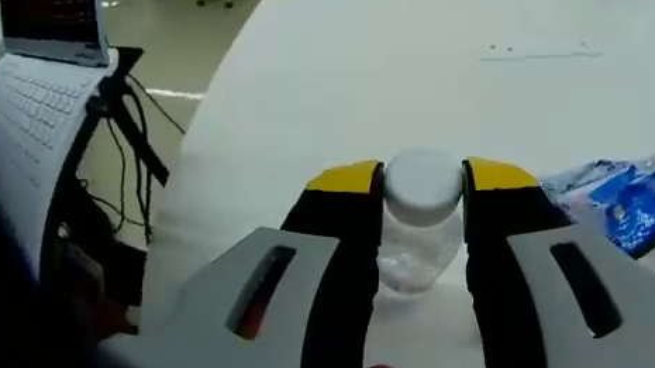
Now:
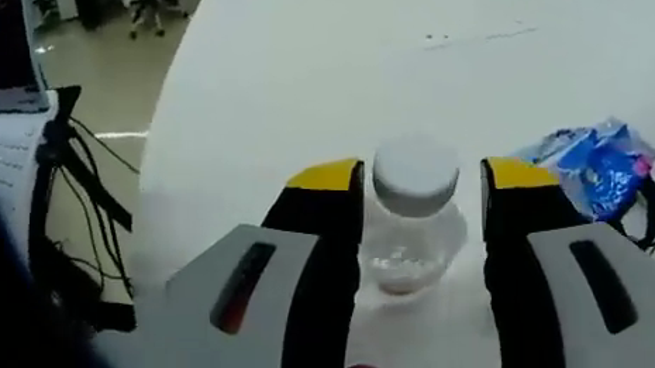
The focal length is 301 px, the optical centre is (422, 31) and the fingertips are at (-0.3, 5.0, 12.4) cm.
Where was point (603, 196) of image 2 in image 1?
[624, 235]
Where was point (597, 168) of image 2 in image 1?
[627, 206]
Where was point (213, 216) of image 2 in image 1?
[248, 187]
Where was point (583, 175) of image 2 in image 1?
[610, 210]
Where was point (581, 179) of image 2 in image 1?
[606, 213]
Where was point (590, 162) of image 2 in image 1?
[621, 199]
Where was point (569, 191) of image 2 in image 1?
[589, 220]
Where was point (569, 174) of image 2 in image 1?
[596, 206]
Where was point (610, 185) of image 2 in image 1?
[634, 225]
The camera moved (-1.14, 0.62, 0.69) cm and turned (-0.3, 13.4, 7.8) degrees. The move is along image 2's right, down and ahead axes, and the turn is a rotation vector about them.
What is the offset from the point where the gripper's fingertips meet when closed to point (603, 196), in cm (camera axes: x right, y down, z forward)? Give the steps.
Same point in image 1: (624, 235)
Lens distortion: too large to triangulate
Estimated depth ≈ 22.3 cm
Right of the camera ≈ 17.8 cm
Down from the camera ≈ 16.2 cm
Offset = (right, down, depth) - fingertips = (17.8, 16.2, 22.3) - (-0.3, 5.0, 12.4) = (18.1, 11.2, 9.9) cm
Between the fingers? no
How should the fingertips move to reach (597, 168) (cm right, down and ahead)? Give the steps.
Same point in image 1: (627, 206)
Lens distortion: too large to triangulate
Estimated depth ≈ 25.8 cm
Right of the camera ≈ 18.8 cm
Down from the camera ≈ 14.7 cm
Offset = (right, down, depth) - fingertips = (18.8, 14.7, 25.8) - (-0.3, 5.0, 12.4) = (19.1, 9.7, 13.4) cm
Between the fingers? no
